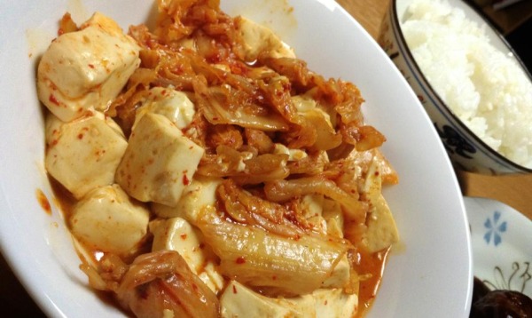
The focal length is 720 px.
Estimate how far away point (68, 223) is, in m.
0.288
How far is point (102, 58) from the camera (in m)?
0.291
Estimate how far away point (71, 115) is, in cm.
28.9
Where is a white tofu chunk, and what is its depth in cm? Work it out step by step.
Pixel: (86, 68)
Endpoints: (46, 106), (123, 34)
Size in pixels = sqrt((123 - 46)^2 + (106 - 34)^2) = 105 px
Physical size ≈ 4.2 cm
Depth = focal length * physical size / size in pixels = 720 * 4.2 / 105 = 28.8 cm
